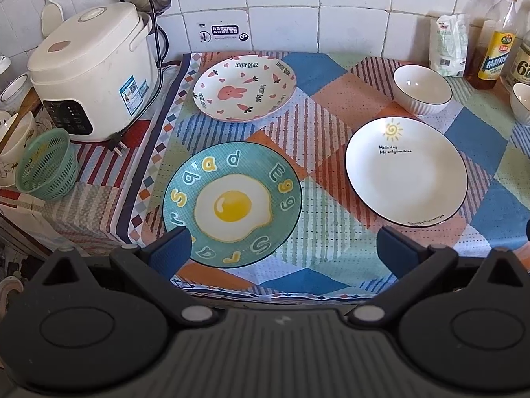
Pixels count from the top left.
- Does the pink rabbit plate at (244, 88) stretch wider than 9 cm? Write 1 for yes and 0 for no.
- 1
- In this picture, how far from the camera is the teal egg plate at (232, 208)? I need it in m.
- 0.418 m.
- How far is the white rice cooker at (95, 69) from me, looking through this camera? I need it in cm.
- 39.7 cm.
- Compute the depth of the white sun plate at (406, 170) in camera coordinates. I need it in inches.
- 17.4 in.
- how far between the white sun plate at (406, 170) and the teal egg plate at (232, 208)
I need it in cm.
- 27.6 cm.
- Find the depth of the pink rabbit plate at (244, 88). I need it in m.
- 0.575 m.
